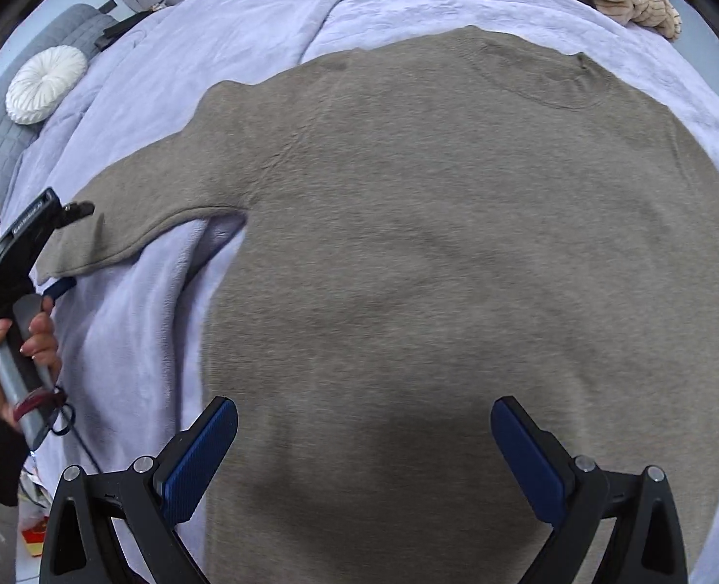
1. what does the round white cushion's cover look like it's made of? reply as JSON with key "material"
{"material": "fabric"}
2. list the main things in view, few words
sweater, blanket, round cushion, hand-held gripper, hand
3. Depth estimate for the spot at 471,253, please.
roughly 14.7 cm
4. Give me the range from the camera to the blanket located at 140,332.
roughly 17.1 cm
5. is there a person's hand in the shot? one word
Yes
